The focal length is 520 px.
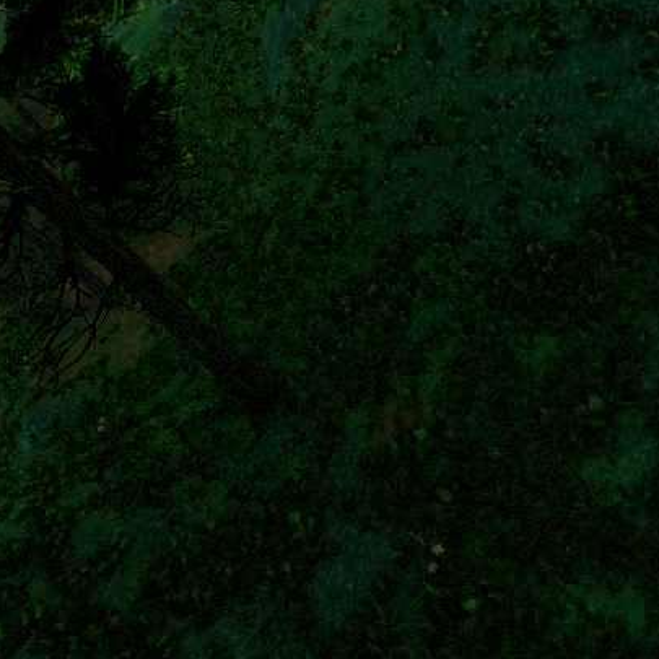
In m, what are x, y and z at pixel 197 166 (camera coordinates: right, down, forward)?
(-6.18, -7.82, 25.70)

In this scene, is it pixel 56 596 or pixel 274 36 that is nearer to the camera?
pixel 56 596

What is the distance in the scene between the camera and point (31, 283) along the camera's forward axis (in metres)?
32.1

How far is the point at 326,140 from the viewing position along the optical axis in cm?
1741

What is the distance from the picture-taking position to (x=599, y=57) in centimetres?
987

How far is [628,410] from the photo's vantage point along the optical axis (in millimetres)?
7279

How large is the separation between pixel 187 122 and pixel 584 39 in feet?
72.7

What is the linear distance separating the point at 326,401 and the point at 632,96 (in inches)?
361

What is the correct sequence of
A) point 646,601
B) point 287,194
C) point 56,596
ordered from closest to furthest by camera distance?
point 646,601
point 56,596
point 287,194

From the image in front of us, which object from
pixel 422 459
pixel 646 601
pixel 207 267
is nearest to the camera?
pixel 646 601

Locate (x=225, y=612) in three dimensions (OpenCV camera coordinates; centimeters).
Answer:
(-179, 501, 954)

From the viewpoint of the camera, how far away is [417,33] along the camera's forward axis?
14954 mm

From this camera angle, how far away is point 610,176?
936 centimetres

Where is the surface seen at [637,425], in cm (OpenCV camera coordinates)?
(446, 139, 711)

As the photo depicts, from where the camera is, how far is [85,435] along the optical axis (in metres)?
19.4

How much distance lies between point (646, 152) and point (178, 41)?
29.0m

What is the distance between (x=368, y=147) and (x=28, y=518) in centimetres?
1321

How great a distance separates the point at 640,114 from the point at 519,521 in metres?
7.86

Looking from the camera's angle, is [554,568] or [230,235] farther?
[230,235]

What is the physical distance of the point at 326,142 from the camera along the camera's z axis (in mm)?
17426

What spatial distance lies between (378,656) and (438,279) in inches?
303

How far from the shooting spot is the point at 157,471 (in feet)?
43.3

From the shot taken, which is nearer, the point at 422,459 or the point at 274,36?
the point at 422,459
